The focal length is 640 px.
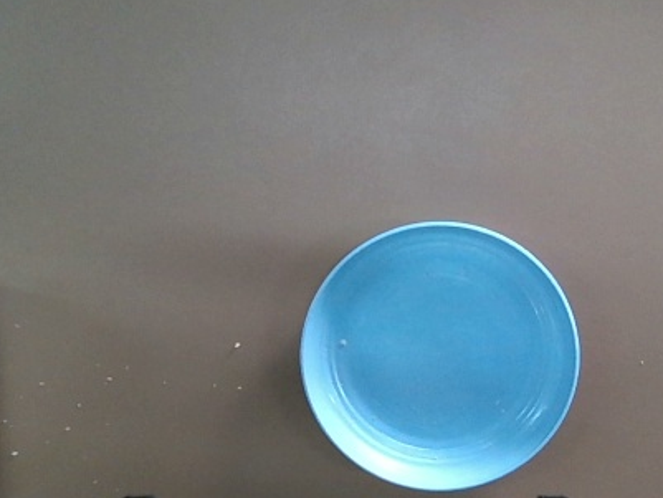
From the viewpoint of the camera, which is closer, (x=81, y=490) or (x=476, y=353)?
(x=476, y=353)

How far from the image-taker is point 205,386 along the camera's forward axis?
497 mm

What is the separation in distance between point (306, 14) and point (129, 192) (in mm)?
182

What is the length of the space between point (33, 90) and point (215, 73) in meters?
0.133

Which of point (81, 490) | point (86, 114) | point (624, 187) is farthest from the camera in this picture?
point (81, 490)

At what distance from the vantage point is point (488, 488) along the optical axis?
484 millimetres

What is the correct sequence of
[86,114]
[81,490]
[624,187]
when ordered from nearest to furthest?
[624,187], [86,114], [81,490]

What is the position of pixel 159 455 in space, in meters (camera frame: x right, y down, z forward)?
(-0.133, 0.161, 0.507)

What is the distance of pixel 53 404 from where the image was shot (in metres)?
0.510

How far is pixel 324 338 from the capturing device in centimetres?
46.9

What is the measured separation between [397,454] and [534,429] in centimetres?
10.3

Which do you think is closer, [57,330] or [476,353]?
[476,353]

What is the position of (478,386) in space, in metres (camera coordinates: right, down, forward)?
(0.110, 0.102, 0.467)

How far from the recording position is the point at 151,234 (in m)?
0.487

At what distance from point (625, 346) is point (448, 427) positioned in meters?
0.146

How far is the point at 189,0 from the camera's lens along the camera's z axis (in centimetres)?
46.4

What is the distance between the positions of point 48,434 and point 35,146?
0.723 feet

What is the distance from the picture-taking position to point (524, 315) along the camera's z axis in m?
0.455

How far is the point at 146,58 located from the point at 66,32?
5.9cm

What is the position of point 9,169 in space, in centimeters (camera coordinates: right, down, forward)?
(-23.5, -5.8, 49.1)

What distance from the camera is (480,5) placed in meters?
0.443

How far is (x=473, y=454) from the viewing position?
1.532 ft

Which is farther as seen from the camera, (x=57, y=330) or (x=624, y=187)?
(x=57, y=330)
